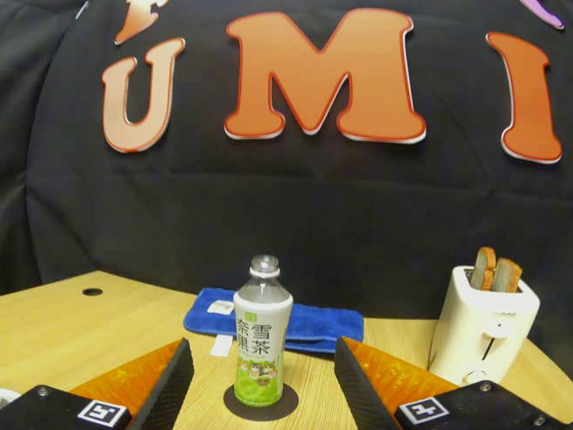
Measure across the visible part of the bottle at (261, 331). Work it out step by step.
Real size ~ 4.3 cm
Edge pixels: (236, 331), (286, 331)
Size in pixels = 286 - 236 = 50 px
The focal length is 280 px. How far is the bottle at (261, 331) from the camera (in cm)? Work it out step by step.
Distance = focal length * real size / size in pixels = 280 * 4.3 / 50 = 24.1 cm
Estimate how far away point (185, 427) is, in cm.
22.3
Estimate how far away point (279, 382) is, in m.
0.259
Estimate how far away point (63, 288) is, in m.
0.582
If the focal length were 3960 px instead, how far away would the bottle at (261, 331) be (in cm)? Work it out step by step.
Distance = focal length * real size / size in pixels = 3960 * 4.3 / 50 = 340.6 cm
